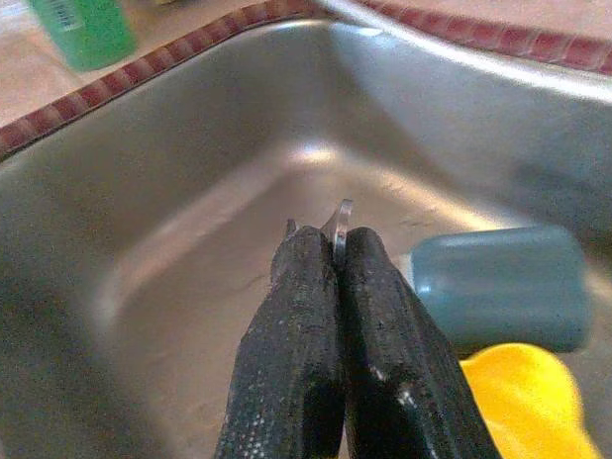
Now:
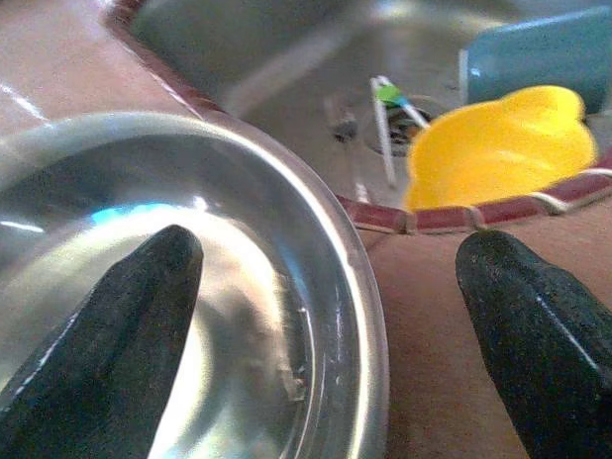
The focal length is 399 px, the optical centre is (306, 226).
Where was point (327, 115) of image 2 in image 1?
[245, 290]
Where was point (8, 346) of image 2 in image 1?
out of view
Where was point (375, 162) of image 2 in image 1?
hidden
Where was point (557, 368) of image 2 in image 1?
on the gripper
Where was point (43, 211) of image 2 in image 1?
out of view
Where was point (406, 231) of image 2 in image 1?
out of view
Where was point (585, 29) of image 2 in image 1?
[548, 262]
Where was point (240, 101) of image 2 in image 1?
[133, 270]
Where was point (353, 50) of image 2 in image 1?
[274, 197]
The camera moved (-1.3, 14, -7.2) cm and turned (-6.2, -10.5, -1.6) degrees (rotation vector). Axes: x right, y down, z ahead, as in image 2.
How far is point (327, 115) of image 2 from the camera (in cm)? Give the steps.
In image 1: (245, 290)
Lens distortion: small
Without the rotation = (245, 290) rotated by (6.2, 10.5, 1.6) degrees = (318, 245)
Shift in y = 245 - 115 = 130 px
Pixels from centre = 245 - 226 = 19 px
Depth = (focal length * move down - pixels from centre * move ahead) / shift = (399 * 14 - 19 * (-7.2)) / 130 = (5586 - (-136.8)) / 130 = 5722.8 / 130 = 44.0 cm
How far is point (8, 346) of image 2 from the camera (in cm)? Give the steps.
In image 1: out of view, so can't triangulate
Estimated depth: about 13.3 cm
